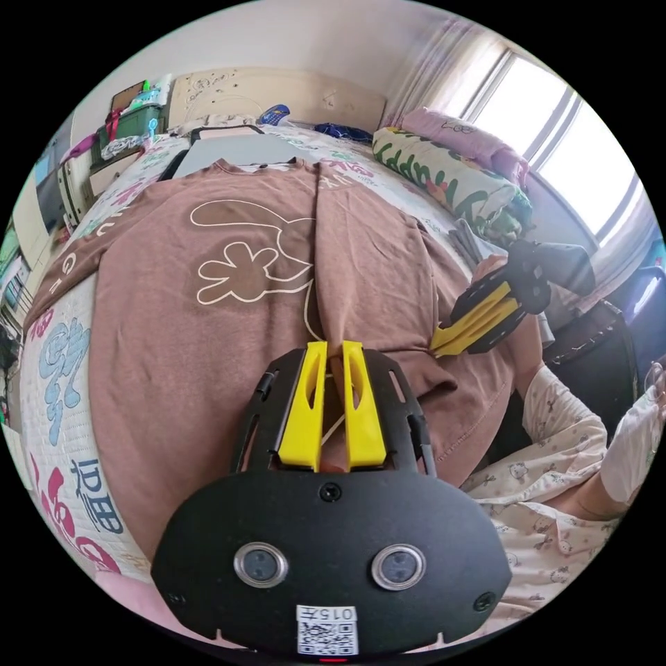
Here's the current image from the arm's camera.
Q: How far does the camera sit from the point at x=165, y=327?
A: 0.192 meters.
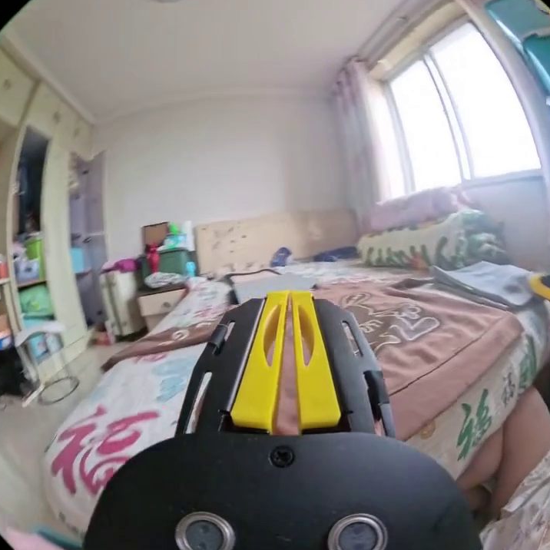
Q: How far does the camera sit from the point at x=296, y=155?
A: 3.216 meters.
